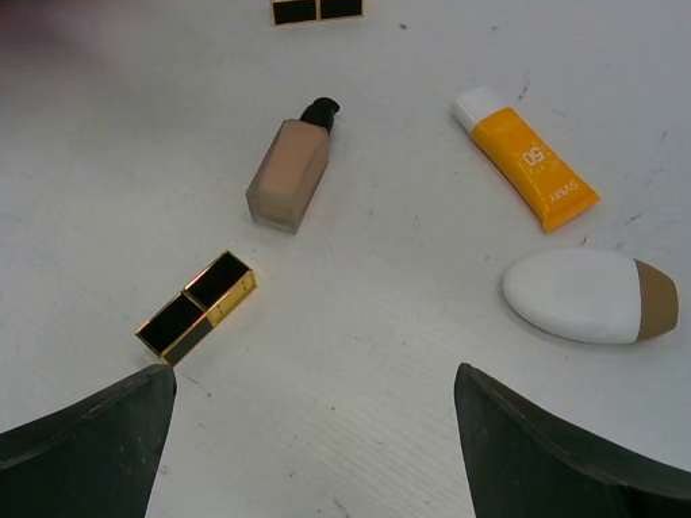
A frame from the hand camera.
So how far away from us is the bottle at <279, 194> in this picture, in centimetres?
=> Looks like 32.9 centimetres.
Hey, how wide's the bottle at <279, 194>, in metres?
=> Something like 0.037 metres.
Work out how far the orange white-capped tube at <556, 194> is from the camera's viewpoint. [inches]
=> That's 13.6 inches.
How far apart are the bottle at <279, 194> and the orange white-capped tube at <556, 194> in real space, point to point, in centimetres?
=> It's about 18.0 centimetres.
